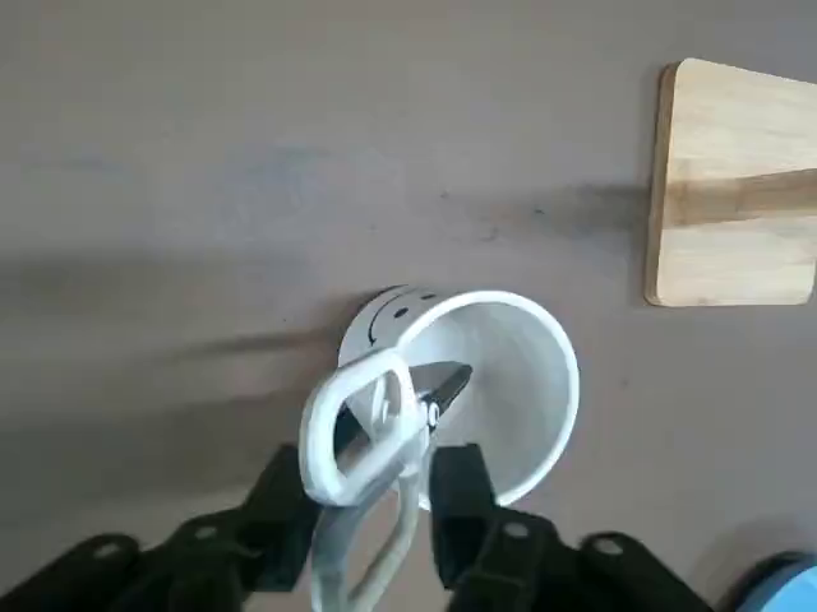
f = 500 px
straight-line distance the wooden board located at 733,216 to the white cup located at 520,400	23.6 centimetres
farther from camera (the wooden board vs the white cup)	The wooden board
